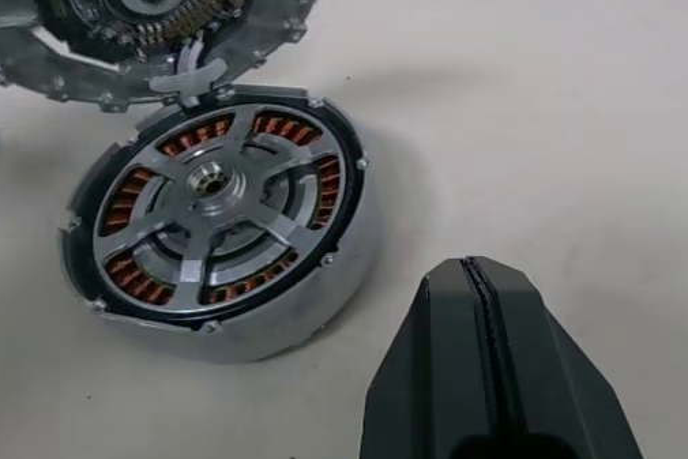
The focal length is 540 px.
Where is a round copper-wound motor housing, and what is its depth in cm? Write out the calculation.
Pixel: (220, 237)
Endpoints: (68, 275), (369, 188)
Span in pixels = √((369 − 68)² + (275 − 188)²) = 313 px
Actual span ≈ 9.1 cm
Depth = focal length × actual span / span in pixels = 540 × 9.1 / 313 = 15.7 cm
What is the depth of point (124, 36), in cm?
15.6
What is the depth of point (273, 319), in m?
0.15
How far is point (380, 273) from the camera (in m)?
0.18
